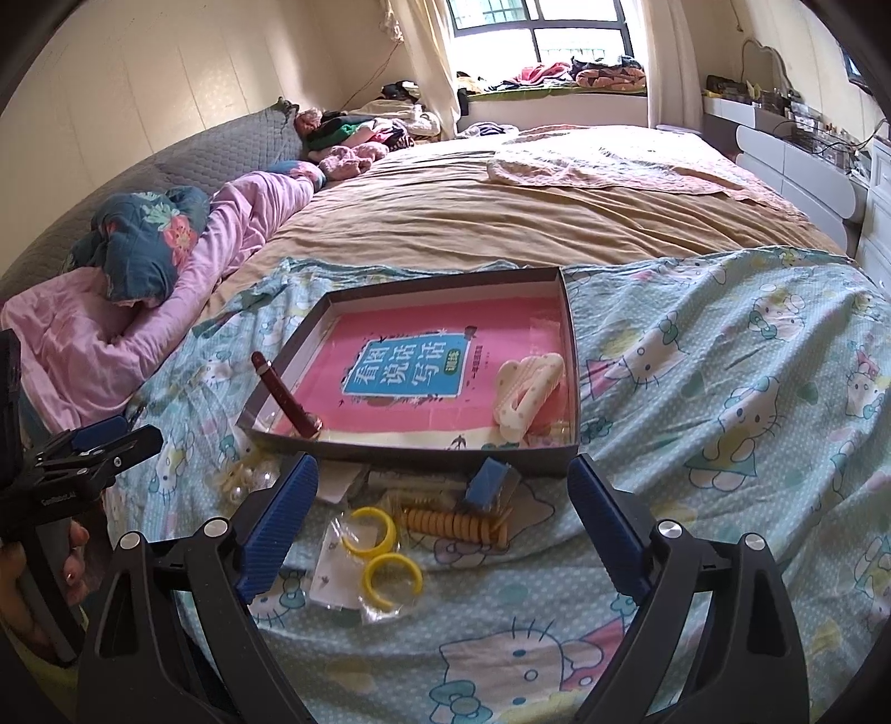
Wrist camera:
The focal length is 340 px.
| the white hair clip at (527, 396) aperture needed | 4.2 cm |
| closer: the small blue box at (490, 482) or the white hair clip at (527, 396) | the small blue box |
